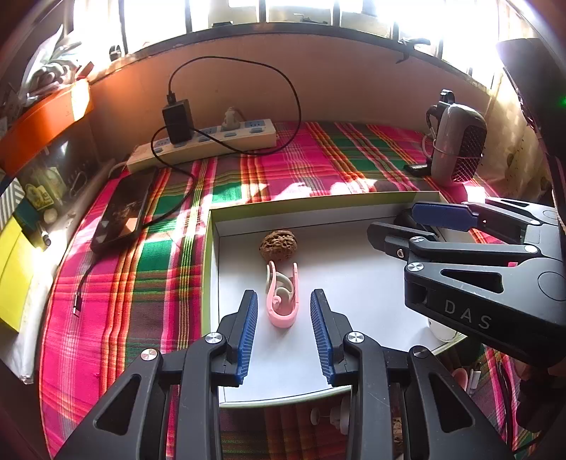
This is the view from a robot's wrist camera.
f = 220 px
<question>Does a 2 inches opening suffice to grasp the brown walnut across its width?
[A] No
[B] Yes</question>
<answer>[B] Yes</answer>
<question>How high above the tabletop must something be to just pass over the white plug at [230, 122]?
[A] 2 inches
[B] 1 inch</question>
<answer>[A] 2 inches</answer>
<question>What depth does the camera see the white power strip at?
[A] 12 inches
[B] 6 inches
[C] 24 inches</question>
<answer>[A] 12 inches</answer>
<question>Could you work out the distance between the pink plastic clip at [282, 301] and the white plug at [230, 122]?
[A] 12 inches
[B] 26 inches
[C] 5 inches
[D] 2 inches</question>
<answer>[A] 12 inches</answer>
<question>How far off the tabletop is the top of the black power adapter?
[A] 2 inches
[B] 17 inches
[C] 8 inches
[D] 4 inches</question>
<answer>[D] 4 inches</answer>
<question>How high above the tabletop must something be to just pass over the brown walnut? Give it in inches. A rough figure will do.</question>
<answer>1 inch</answer>
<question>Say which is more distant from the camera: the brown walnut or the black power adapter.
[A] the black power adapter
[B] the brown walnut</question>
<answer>[A] the black power adapter</answer>
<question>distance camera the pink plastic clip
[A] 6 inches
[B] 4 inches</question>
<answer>[A] 6 inches</answer>
